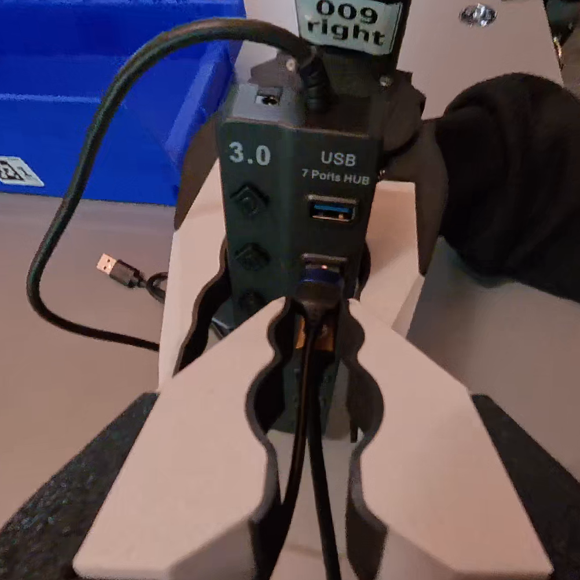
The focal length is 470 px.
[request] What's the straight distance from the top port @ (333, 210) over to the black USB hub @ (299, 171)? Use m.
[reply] 0.015 m.
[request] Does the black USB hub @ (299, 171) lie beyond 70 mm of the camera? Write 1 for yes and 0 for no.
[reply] 1
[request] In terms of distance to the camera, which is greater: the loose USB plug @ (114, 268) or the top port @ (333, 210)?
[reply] The loose USB plug.
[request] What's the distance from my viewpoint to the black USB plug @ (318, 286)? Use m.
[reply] 0.144 m.
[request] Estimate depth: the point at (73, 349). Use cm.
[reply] 33.6 cm.
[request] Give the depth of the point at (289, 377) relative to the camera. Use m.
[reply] 0.176 m.
